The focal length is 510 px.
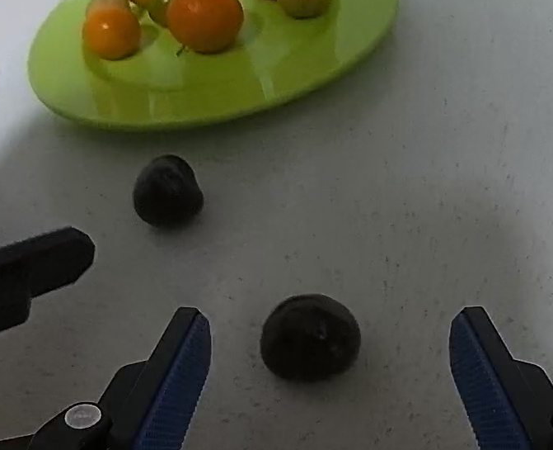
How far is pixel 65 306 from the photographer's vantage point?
0.184 m

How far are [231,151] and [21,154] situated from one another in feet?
0.379

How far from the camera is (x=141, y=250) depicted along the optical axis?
0.196 meters

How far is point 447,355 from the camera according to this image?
0.510 feet

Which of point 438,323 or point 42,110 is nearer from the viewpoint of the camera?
point 438,323

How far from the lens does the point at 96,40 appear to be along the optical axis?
0.841ft

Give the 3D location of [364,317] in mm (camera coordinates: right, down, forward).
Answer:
(29, 31, 168)

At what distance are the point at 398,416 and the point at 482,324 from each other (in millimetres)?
57

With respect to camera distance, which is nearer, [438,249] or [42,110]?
[438,249]

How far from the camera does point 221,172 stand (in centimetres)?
21.5

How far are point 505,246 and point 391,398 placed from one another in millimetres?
72

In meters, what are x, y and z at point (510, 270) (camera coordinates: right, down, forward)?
(0.084, 0.018, 0.170)

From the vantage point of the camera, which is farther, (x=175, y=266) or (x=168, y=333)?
(x=175, y=266)

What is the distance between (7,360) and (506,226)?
199 mm

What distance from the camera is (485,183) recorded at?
0.635ft

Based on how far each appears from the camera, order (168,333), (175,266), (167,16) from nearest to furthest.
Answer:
1. (168,333)
2. (175,266)
3. (167,16)

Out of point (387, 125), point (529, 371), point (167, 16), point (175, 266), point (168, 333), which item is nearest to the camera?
point (529, 371)

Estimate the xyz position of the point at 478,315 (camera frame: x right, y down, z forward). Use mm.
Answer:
(45, 21, 107)

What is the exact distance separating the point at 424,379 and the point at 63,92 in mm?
213

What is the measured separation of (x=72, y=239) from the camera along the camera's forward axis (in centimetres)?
12.5

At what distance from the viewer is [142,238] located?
199 mm

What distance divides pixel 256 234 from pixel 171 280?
3.6 centimetres

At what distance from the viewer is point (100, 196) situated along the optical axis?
0.708 feet
